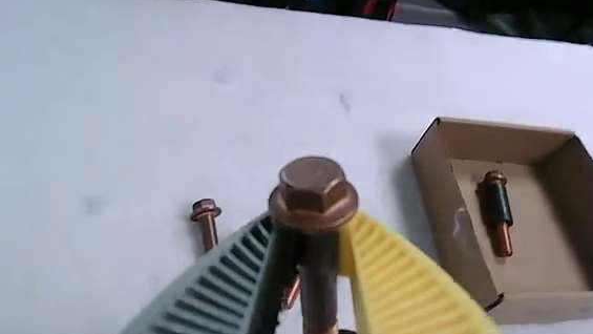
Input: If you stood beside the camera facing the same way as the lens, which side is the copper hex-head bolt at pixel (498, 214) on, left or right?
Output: right
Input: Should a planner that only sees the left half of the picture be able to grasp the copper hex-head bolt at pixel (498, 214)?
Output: no
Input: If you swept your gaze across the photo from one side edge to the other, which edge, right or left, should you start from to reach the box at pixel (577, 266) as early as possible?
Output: right
